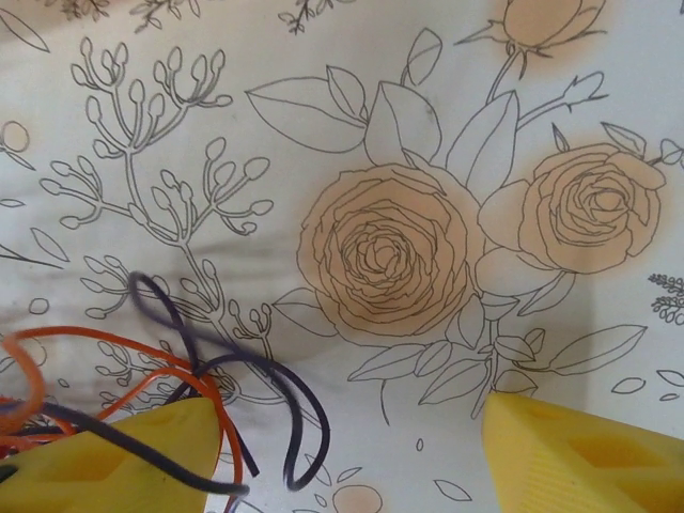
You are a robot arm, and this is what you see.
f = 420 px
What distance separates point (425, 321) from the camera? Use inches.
Roughly 3.6 in.

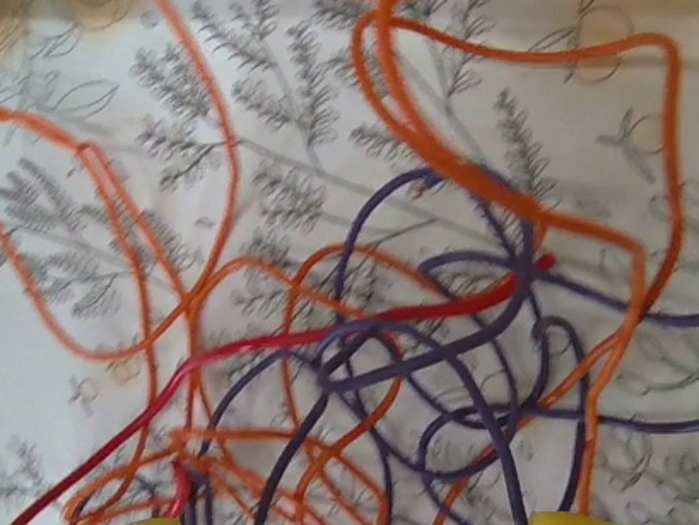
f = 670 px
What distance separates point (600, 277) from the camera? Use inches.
Roughly 4.8 in.

